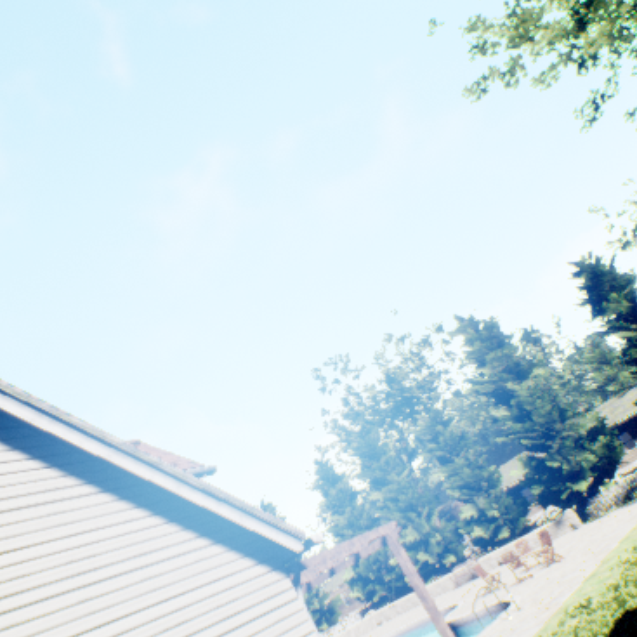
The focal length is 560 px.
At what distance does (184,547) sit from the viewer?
7.17m

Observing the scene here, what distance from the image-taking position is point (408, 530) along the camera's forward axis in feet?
116

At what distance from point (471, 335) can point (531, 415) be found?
5.86 metres

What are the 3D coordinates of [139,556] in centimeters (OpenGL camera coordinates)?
(-231, -307, -665)

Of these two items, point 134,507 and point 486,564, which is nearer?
point 134,507

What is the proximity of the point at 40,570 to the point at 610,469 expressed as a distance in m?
32.8

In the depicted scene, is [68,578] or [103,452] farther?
[103,452]

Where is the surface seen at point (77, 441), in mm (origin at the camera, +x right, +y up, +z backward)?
(-3104, -1595, -6743)

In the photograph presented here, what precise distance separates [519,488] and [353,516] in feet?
71.4

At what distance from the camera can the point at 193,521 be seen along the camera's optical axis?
24.8 ft

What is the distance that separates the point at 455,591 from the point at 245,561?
1047 inches

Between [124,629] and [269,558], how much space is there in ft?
8.46

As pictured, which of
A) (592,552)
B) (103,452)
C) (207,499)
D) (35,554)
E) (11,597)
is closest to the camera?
(11,597)

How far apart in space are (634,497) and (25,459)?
3034cm

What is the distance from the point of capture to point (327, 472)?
4135cm

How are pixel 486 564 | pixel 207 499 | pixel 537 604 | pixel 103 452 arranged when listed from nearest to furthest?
pixel 103 452
pixel 207 499
pixel 537 604
pixel 486 564

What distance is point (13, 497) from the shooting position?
613 centimetres

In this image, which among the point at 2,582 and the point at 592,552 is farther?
the point at 592,552

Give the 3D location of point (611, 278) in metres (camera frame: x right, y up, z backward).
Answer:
(15.78, 1.89, -32.13)

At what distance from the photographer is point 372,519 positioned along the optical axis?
4050 cm

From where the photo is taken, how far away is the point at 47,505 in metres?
6.32

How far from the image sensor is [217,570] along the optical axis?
286 inches

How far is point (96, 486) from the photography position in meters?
6.93
